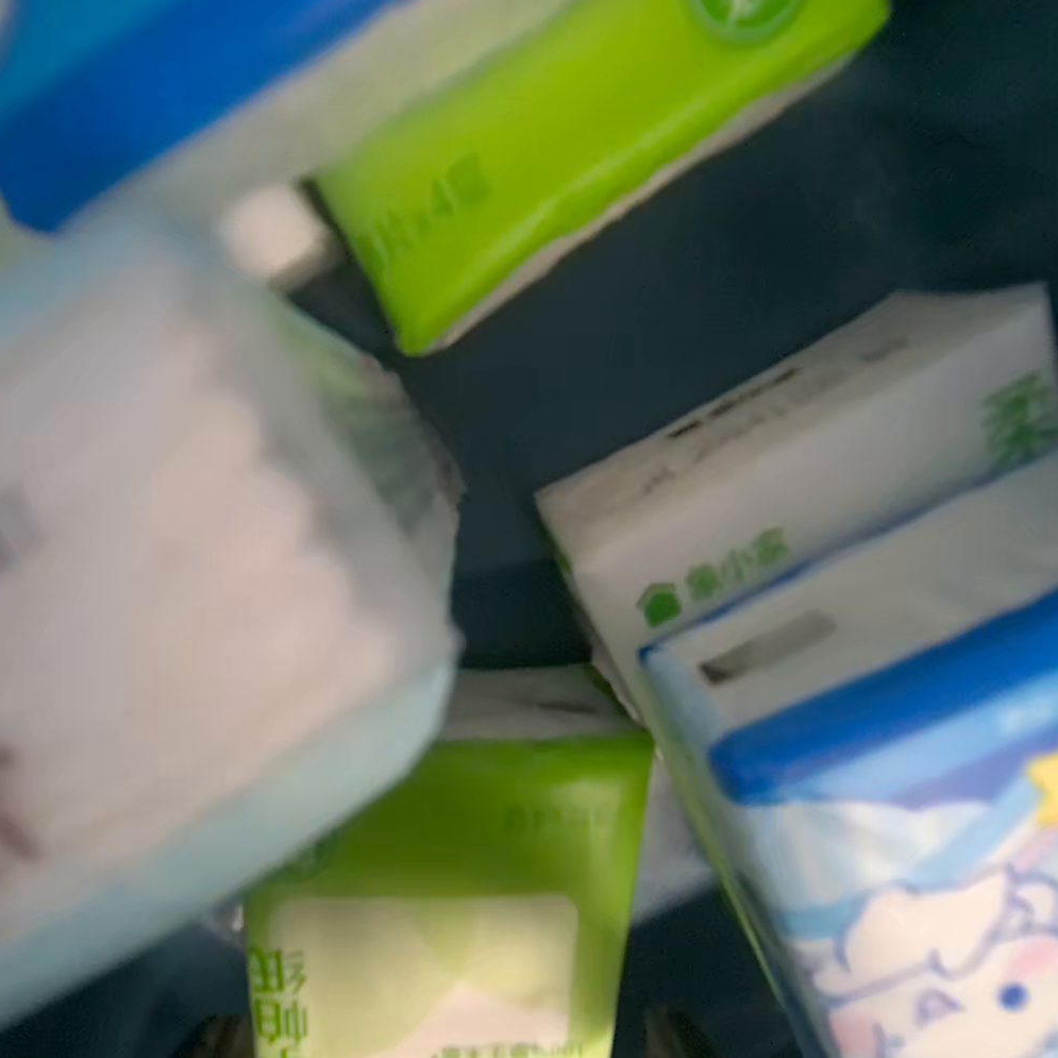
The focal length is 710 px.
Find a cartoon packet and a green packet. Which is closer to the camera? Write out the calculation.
Cartoon packet: pixel (1034, 729), depth ≈ 5.9 cm
Green packet: pixel (438, 933), depth ≈ 9.9 cm
Compare the depths: 5.9 < 9.9
Closer: cartoon packet
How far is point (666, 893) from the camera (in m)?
0.128
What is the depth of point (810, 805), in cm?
6.1
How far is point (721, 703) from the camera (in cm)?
6.8
